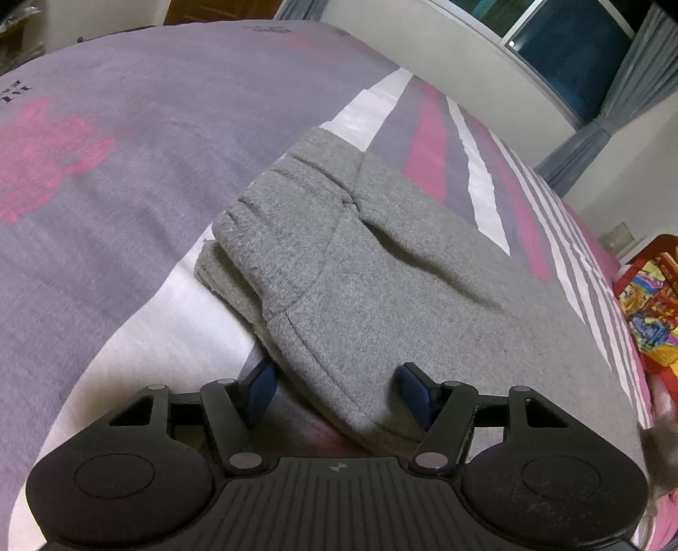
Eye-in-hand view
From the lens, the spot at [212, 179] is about 16.2 cm away.
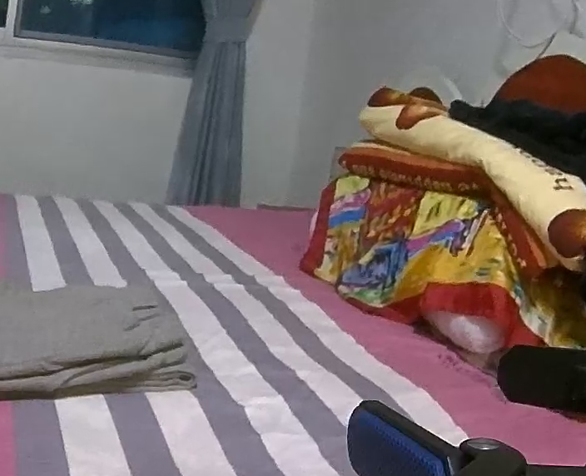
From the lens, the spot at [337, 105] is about 243.2 cm away.
